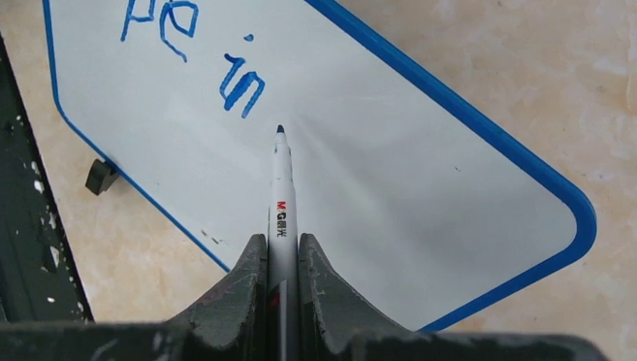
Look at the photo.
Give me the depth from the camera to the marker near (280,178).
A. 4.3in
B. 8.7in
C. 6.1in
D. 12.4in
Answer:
C
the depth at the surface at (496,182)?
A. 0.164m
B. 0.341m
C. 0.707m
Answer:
A
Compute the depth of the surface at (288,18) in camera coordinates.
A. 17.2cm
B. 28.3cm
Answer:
A
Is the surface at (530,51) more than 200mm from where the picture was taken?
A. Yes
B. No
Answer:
A
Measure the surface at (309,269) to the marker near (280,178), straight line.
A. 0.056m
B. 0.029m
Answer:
A
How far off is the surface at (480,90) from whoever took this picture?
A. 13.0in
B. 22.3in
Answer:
A
